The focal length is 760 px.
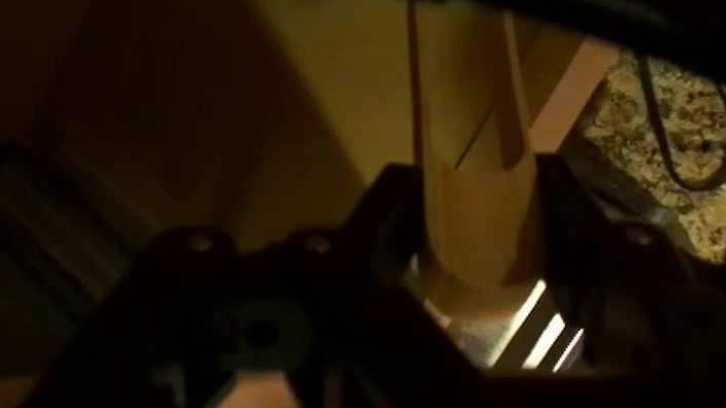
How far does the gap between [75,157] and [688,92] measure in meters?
0.644

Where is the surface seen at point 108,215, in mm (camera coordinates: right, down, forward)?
(-133, 6, 393)

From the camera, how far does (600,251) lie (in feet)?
0.426

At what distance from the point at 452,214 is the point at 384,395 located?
0.071 metres

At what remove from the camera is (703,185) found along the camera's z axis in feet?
2.601

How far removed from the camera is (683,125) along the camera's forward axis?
80.8 centimetres

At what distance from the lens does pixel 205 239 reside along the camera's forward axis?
0.425 feet

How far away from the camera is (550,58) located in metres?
0.306

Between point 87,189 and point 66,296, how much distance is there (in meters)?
0.064

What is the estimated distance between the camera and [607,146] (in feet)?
2.782

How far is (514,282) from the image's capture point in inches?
5.86

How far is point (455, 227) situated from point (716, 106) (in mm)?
735

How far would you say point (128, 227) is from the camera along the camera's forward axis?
39.1cm

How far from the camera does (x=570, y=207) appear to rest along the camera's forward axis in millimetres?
148

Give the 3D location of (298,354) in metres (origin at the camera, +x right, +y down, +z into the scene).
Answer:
(-0.010, 0.023, 0.120)

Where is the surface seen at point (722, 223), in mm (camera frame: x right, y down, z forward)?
(364, 18, 786)

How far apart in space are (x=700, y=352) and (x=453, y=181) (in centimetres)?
7.1
